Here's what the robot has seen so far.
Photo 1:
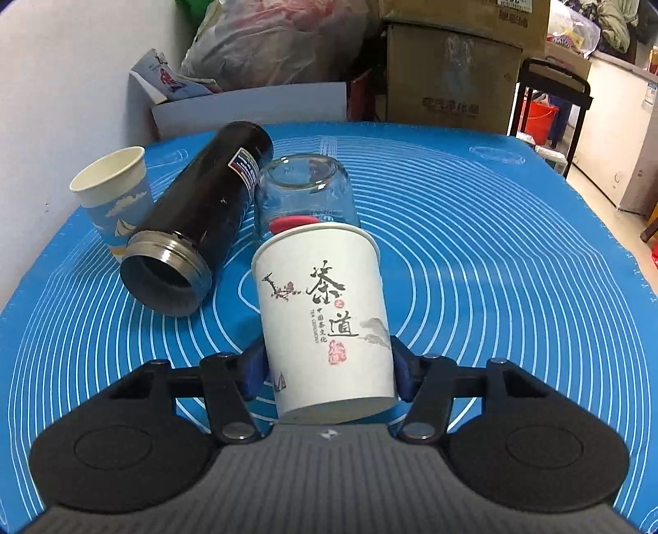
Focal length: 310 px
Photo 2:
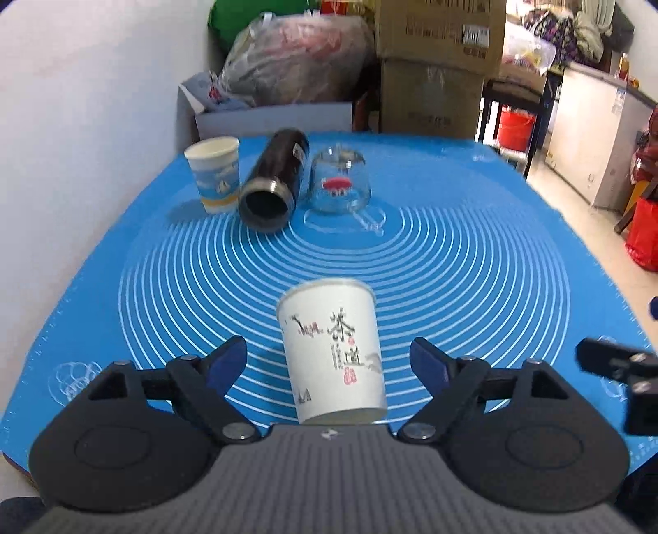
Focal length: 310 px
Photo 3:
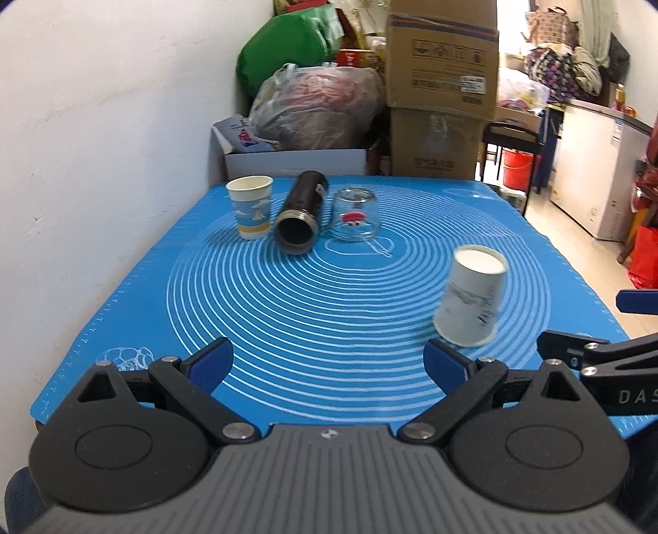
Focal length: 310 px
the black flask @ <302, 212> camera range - 404 millimeters.
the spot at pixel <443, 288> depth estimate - 354 millimeters.
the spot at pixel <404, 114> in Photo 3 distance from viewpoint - 708 millimeters.
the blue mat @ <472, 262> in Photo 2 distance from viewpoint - 304 millimeters.
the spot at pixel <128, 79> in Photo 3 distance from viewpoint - 354 millimeters.
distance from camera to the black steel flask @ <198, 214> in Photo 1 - 181 millimeters.
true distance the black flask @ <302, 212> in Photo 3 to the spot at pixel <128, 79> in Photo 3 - 386 millimeters.
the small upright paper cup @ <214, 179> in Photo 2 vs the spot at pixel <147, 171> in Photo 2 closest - The small upright paper cup @ <214, 179> in Photo 2.
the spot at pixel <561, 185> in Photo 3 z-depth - 1793 millimeters.
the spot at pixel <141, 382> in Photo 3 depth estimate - 80 millimeters.
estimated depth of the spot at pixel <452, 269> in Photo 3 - 267 millimeters.
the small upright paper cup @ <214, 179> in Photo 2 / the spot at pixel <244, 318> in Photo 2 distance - 193 millimeters.
